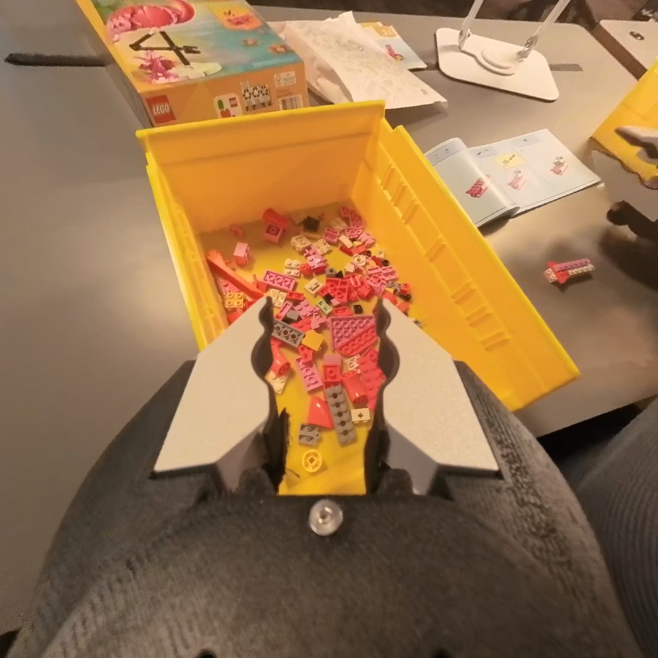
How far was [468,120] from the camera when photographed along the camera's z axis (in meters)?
0.44

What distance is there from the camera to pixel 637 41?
61.4 cm

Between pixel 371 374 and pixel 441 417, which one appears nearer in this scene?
pixel 441 417

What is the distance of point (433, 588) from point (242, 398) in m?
0.06

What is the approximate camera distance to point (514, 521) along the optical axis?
0.175 ft

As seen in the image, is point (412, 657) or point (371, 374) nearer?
point (412, 657)

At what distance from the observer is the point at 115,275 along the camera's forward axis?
0.26 m

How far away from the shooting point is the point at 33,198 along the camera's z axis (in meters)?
0.28

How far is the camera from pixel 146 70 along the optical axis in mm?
279

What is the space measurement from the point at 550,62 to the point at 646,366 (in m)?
0.62

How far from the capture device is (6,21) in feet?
1.22

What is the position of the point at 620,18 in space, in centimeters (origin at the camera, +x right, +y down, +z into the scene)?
(254.6, -271.0, 240.8)

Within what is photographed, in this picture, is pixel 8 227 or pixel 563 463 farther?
pixel 563 463

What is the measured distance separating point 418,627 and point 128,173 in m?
0.42

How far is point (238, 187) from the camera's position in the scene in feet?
0.88

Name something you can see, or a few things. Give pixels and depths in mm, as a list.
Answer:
- pink wedge plate (356, 329): 273 mm
- yellow bin (463, 284): 230 mm
- table (71, 249): 267 mm
- grey holed plate (288, 334): 256 mm

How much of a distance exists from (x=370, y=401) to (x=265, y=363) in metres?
0.17

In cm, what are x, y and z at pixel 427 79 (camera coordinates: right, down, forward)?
(16.7, -42.1, 46.6)
